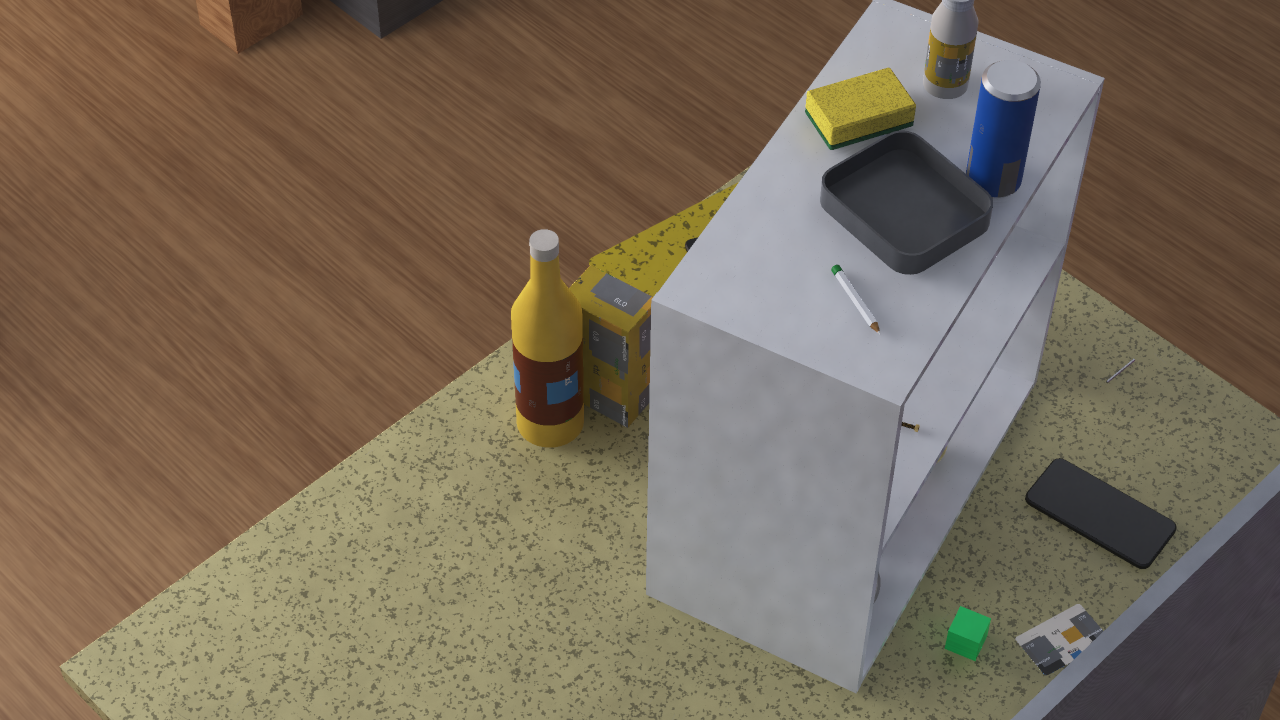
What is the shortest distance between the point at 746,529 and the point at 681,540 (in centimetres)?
9.9

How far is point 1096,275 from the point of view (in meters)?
3.633

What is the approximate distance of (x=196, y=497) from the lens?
3.344 meters

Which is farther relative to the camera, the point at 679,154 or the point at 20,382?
the point at 679,154

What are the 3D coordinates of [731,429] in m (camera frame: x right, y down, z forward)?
(0.086, 0.065, 2.164)

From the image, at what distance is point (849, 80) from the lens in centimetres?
222.9

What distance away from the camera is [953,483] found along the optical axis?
8.326 ft

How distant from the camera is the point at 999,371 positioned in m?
2.640

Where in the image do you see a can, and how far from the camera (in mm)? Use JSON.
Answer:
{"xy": [1003, 126], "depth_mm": 2095}

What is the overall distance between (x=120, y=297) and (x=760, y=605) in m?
1.582

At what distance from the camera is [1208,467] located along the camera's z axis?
256.9 centimetres

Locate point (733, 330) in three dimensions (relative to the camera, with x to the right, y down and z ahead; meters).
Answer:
(0.084, -0.026, 2.065)

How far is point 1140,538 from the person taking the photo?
2497 millimetres

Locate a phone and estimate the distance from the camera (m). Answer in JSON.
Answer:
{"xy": [1101, 513], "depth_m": 2.517}

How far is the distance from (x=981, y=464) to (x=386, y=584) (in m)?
0.666

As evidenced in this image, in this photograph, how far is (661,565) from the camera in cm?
239.7

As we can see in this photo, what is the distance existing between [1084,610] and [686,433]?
526 mm

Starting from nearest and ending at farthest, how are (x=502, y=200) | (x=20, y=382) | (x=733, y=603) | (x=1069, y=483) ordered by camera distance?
(x=733, y=603)
(x=1069, y=483)
(x=20, y=382)
(x=502, y=200)

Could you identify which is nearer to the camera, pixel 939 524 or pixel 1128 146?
pixel 939 524
